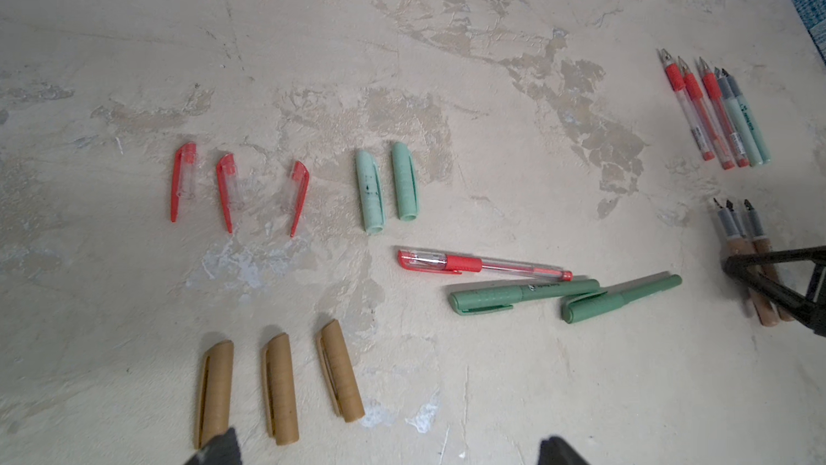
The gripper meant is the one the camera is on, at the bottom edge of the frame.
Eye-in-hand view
Prompt: how far forward must the claw go to be level with the stubby bronze-gold plastic pen cap at 333,352
In inches, please. Round it. Say it as you would aloud.
Response: Five inches

Prompt: How much space is there between your fingertips and the red pen at 414,259 (inches)? Round it. Say it as you would aloud.
Response: Seven inches

Prompt: Is it a move to the right to line the TCP up with the stubby bronze-gold plastic pen cap at 333,352?
Response: Nope

